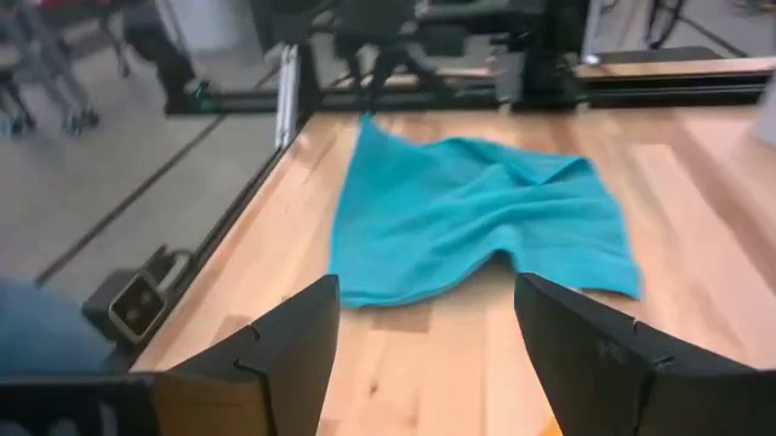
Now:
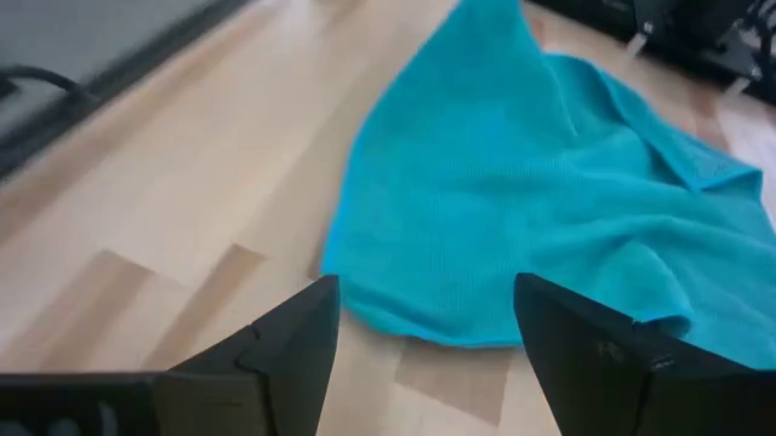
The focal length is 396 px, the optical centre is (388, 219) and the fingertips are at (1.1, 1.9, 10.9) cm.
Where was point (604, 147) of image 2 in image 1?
[477, 181]
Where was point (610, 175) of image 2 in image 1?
[478, 195]
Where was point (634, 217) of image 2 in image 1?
[493, 212]
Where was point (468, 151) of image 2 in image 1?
[396, 212]
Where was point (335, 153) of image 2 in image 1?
[324, 239]
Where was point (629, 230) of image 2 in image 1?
[489, 221]
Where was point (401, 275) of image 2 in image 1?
[369, 283]
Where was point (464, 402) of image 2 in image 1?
[409, 327]
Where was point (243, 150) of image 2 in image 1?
[278, 254]
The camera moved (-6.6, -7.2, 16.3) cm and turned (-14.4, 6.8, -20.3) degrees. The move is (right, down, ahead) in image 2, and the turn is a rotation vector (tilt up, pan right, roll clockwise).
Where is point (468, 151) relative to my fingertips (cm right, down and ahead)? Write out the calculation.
Match in image 1: (396, 212)
Lens distortion: small
With the camera's turn undone = (396, 212) rotated by (14.4, -6.8, 20.3) degrees = (369, 107)
Shift in x = 369 − 468 = -99 px
Pixels from centre = 369 − 388 = -19 px
Depth = (focal length × move right − pixels from centre × move ahead) / shift = (396 × (-6.6) − (-19) × 16.3) / (-99) = (-2613.6 − (-309.7)) / (-99) = -2303.9 / (-99) = 23.3 cm
Right of the camera = (x − centre x) × depth / focal length = (468 − 388) × 23.3 / 396 = 4.7 cm
Down from the camera = (y − centre y) × depth / focal length = (151 − 219) × 23.3 / 396 = -4.0 cm
From the fingertips = (right, down, depth) − fingertips = (4.7, -4.0, 23.3) − (1.1, 1.9, 10.9) = (3.6, -5.9, 12.4) cm
If I closed now, would that point be between the fingertips? no
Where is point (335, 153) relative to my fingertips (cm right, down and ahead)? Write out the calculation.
Match in image 1: (324, 239)
Lens distortion: small
With the camera's turn undone = (324, 239) rotated by (14.4, -6.8, 20.3) degrees = (288, 106)
Shift in x = 288 − 335 = -47 px
Pixels from centre = 288 − 388 = -100 px
Depth = (focal length × move right − pixels from centre × move ahead) / shift = (396 × (-6.6) − (-100) × 16.3) / (-47) = (-2613.6 − (-1630)) / (-47) = -983.6 / (-47) = 20.9 cm
Right of the camera = (x − centre x) × depth / focal length = (335 − 388) × 20.9 / 396 = -2.8 cm
Down from the camera = (y − centre y) × depth / focal length = (153 − 219) × 20.9 / 396 = -3.5 cm
From the fingertips = (right, down, depth) − fingertips = (-2.8, -3.5, 20.9) − (1.1, 1.9, 10.9) = (-3.9, -5.4, 10.0) cm
If I closed now, would that point be between the fingertips? no
